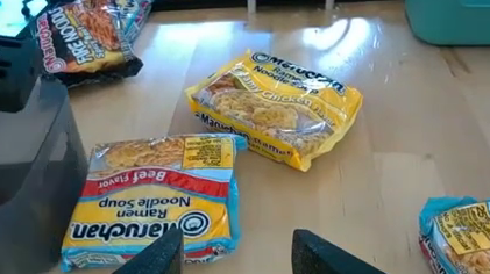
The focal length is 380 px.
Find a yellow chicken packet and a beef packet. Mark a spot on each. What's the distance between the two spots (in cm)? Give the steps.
Yellow chicken packet: pixel (276, 102), depth ~ 33.4 cm
Beef packet: pixel (155, 197), depth ~ 27.9 cm
Gap in the image plane ~ 12.9 cm
Depth gap = 33.4 - 27.9 = 5.5 cm
Total distance = sqrt(gap in the image plane**2 + depth gap**2) = sqrt(12.9**2 + 5.5**2) = 14.0 cm
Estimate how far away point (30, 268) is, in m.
0.270
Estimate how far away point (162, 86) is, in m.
0.436
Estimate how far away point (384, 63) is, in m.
0.415
